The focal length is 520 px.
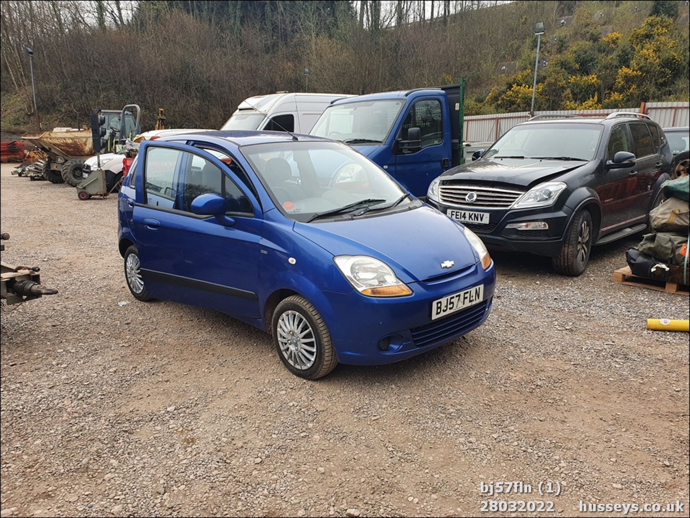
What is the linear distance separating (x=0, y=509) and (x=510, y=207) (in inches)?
202

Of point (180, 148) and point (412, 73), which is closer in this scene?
point (180, 148)

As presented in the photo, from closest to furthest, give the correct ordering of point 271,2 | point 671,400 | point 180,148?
point 671,400
point 180,148
point 271,2

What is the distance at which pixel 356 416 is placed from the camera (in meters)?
3.26

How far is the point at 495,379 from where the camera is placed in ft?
12.1

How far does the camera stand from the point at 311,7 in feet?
133

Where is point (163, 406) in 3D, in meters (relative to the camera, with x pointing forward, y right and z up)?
(3.42, -1.20, -0.98)

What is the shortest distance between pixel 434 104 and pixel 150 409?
23.2 ft

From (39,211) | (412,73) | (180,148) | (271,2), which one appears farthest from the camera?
(271,2)

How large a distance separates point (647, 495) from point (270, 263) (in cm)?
261

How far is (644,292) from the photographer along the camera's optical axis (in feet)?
17.6

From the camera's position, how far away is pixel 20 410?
3357mm

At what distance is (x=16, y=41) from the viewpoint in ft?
106

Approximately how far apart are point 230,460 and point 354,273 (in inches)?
52.9

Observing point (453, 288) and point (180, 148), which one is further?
point (180, 148)

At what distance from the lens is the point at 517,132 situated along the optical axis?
24.2 feet

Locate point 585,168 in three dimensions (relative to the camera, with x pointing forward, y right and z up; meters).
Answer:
(6.09, 2.84, 1.07)

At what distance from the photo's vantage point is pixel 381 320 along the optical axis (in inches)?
130

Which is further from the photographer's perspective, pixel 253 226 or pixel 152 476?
pixel 253 226

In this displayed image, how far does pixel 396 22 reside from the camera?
112 feet

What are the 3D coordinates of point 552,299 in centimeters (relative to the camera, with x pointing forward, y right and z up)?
(526, 212, -41)

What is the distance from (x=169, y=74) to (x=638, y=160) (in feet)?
109

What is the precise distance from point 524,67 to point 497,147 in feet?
79.1
